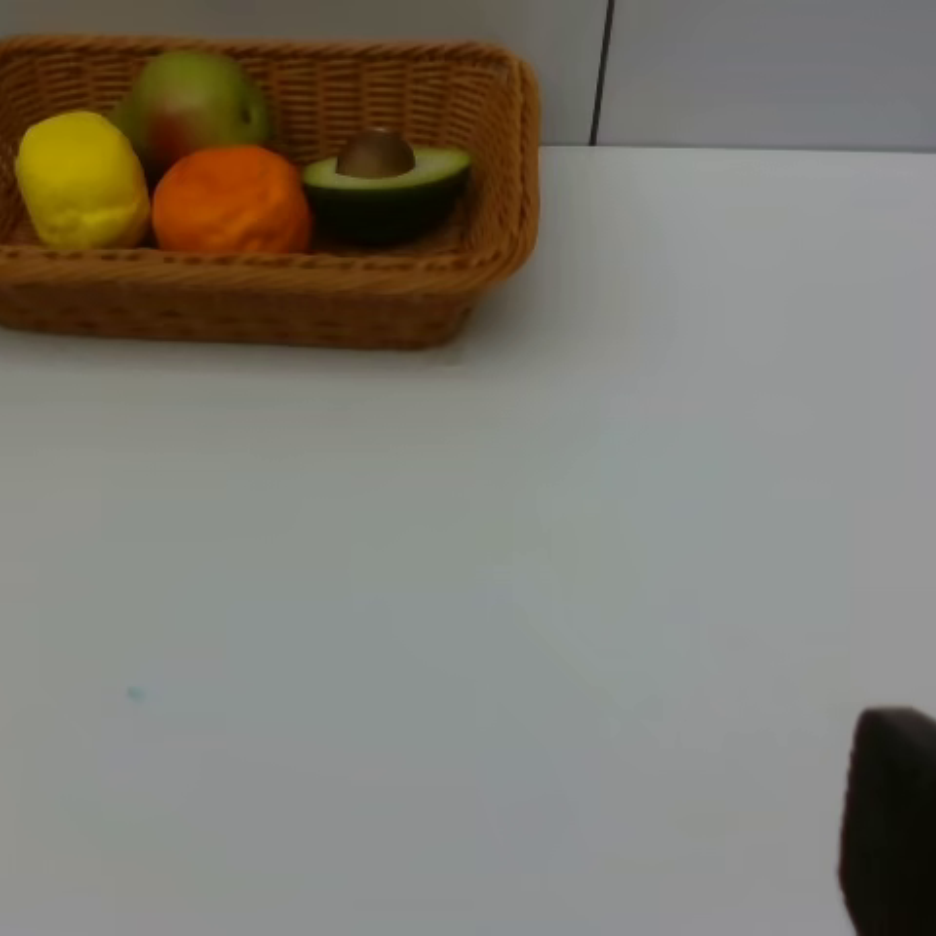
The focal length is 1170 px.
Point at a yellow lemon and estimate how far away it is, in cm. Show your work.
Position in the image: (80, 174)
Endpoints: (23, 197), (141, 170)
Size in the image = √((141 - 23)² + (197 - 170)²) = 121 px
Actual size ≈ 5.7 cm
Distance = focal length × actual size / size in the image = 1170 × 5.7 / 121 = 55.1 cm
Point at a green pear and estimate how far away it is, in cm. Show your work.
Position in the image: (192, 102)
Endpoints: (122, 130), (255, 84)
Size in the image = √((255 - 122)² + (130 - 84)²) = 141 px
Actual size ≈ 7.0 cm
Distance = focal length × actual size / size in the image = 1170 × 7.0 / 141 = 58.1 cm
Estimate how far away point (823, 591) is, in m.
0.458
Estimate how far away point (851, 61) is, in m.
0.624
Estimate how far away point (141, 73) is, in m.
0.630
